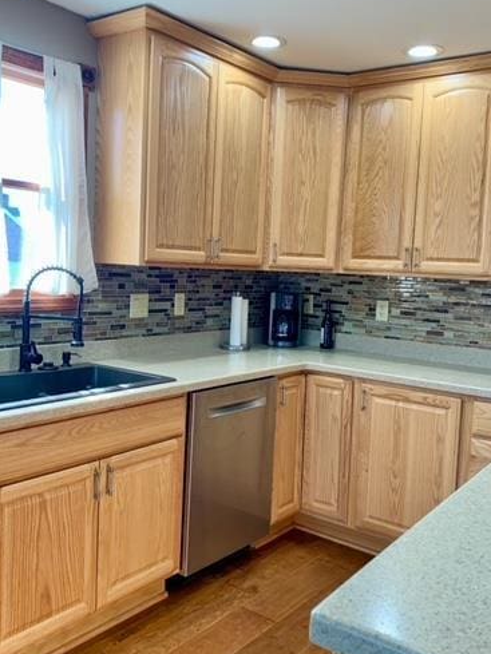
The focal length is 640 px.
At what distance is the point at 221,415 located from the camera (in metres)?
2.57

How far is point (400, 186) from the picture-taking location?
3081 mm

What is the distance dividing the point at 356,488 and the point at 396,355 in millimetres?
775

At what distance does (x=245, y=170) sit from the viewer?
3.05 metres

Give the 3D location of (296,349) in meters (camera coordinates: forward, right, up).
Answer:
(3.48, 0.27, -0.12)

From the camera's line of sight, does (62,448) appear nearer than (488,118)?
Yes

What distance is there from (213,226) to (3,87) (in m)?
1.02

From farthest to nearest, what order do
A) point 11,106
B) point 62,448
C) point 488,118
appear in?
point 488,118 > point 11,106 > point 62,448

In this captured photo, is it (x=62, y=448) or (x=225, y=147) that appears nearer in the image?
(x=62, y=448)

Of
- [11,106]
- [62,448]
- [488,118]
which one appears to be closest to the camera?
[62,448]

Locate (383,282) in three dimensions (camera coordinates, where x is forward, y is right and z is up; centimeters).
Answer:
(342, 73, 23)

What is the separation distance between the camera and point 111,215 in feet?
8.73

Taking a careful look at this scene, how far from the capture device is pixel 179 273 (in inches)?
124

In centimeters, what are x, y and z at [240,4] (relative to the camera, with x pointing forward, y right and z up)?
(238, -2, 120)

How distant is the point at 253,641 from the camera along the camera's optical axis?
2300 mm

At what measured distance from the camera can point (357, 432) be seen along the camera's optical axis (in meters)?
2.93

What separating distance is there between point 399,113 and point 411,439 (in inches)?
60.4

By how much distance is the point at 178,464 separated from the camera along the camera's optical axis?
7.98 ft

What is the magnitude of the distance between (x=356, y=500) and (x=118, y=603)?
1.19m

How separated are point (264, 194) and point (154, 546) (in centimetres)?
173

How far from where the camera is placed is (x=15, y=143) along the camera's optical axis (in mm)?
2398

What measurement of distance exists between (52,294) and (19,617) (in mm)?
1191
